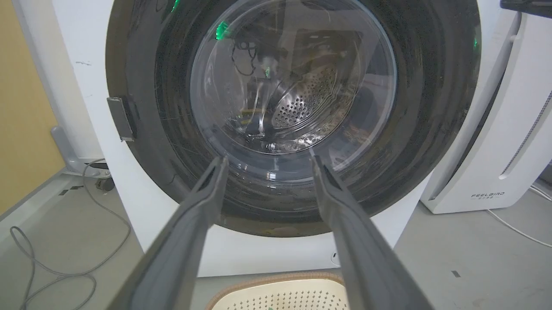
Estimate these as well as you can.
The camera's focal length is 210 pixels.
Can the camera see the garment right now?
no
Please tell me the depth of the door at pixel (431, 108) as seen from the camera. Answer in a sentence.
Along the camera's viewing axis, the door at pixel (431, 108) is 0.299 m out.
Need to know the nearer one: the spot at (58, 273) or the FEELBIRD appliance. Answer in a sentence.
Between the spot at (58, 273) and the FEELBIRD appliance, the one more in the foreground is the spot at (58, 273).
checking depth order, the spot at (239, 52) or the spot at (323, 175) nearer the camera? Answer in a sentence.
Depth-wise, of the spot at (239, 52) and the spot at (323, 175), the nearer is the spot at (323, 175).
